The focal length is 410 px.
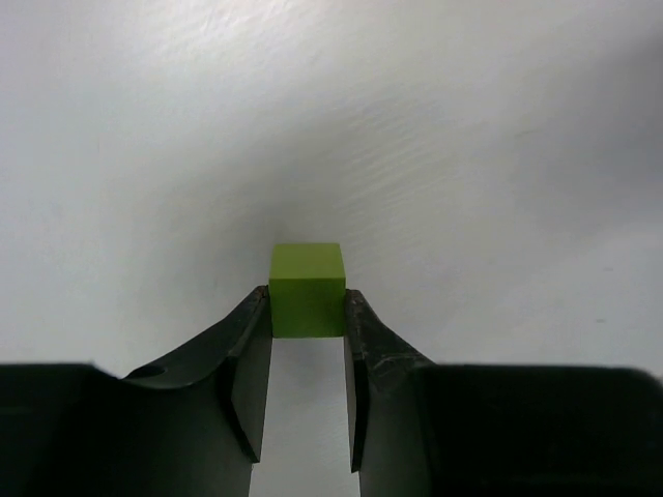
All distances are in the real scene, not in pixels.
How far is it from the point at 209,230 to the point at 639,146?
215 millimetres

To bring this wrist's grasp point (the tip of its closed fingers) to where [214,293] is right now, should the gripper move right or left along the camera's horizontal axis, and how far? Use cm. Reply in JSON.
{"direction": "left", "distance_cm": 4.8}

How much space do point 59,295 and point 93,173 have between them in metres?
0.063

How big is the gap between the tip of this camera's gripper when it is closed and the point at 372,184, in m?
0.069

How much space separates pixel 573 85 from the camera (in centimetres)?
18.4

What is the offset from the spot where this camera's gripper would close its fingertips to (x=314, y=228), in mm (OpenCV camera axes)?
(1, -28, 45)

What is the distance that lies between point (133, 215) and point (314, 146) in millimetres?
86

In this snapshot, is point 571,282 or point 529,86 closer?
point 529,86

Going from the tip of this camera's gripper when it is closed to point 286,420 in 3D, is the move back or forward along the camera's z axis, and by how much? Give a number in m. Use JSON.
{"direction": "back", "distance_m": 0.051}

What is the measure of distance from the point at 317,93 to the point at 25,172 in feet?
0.414

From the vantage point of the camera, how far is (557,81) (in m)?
0.183

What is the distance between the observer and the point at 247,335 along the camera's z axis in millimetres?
97

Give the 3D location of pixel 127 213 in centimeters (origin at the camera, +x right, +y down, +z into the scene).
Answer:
(-8.7, -1.7, 17.9)

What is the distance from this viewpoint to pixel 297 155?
180 mm

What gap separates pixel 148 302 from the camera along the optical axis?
0.196 meters

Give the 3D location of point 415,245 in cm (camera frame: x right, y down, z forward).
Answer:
(4.6, -0.3, 20.5)

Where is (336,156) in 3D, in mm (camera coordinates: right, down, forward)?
(6, -43, 183)

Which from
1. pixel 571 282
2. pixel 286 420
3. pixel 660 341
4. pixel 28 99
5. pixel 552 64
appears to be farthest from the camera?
pixel 660 341

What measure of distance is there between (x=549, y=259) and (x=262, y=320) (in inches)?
6.80

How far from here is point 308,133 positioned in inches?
6.97

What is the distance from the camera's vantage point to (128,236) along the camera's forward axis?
18.3 centimetres

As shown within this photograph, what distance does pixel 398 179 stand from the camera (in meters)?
0.190

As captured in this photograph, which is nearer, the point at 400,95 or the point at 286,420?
the point at 286,420

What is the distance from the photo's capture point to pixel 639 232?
0.721 ft

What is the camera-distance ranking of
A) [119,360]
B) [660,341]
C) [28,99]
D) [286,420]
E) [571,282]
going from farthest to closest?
[660,341], [571,282], [119,360], [28,99], [286,420]

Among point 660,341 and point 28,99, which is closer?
point 28,99

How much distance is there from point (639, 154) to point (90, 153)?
10.18 inches
